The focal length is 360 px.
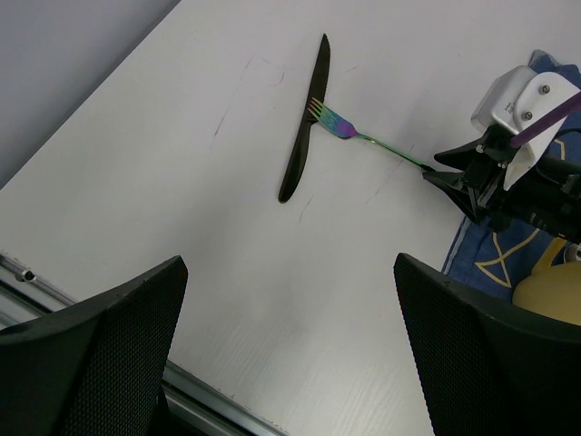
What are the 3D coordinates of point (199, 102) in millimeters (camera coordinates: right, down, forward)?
(-101, -127, 379)

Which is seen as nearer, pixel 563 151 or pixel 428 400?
pixel 428 400

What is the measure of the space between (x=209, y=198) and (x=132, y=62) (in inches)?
6.83

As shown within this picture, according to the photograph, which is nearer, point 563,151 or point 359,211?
point 359,211

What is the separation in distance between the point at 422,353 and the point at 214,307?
0.246m

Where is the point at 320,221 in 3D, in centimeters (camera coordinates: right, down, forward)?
(2.8, 0.0, 36.7)

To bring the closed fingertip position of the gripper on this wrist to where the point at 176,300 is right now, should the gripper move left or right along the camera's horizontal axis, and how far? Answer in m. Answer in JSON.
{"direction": "left", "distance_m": 0.044}

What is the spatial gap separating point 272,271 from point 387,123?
21.5cm

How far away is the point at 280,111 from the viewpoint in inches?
15.38

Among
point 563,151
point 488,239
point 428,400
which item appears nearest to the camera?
point 428,400

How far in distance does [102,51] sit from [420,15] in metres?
0.386

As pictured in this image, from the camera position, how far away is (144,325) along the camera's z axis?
0.108 meters

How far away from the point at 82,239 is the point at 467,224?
15.57 inches

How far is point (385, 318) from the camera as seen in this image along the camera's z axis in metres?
0.353

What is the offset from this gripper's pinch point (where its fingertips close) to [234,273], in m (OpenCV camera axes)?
(-0.055, 0.033, 0.193)

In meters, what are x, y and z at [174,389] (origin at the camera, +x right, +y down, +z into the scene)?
(-0.106, 0.150, 0.315)

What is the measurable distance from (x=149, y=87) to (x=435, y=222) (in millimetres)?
340

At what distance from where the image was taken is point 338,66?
1.364ft

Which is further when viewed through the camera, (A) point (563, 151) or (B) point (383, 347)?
(A) point (563, 151)

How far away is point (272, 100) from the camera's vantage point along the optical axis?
393 mm

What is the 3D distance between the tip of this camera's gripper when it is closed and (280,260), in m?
0.204

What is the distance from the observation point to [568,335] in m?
0.066

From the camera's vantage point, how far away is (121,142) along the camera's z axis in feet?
1.168

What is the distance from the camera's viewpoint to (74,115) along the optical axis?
35.5 cm

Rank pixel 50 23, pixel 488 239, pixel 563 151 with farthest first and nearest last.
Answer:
pixel 563 151, pixel 488 239, pixel 50 23

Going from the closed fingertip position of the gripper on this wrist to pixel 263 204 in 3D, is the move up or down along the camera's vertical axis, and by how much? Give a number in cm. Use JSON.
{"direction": "up", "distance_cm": 3.4}

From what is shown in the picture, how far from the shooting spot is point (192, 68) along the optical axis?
1.270 ft
